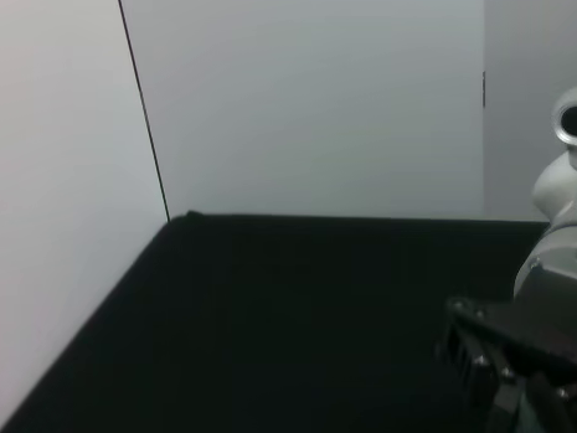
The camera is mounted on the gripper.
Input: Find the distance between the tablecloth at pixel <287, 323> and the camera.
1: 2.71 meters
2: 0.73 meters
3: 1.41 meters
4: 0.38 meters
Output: 2
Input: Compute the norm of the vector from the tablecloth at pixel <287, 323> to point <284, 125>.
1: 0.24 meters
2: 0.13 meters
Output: 1
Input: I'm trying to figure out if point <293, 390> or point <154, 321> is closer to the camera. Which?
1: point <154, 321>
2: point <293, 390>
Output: 2
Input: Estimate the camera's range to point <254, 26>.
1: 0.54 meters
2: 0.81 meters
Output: 2
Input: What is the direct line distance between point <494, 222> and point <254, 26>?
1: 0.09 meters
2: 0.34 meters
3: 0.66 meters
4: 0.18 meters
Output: 2
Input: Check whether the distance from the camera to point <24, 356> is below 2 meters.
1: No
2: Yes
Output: 2
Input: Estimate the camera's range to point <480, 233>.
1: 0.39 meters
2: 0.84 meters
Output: 2
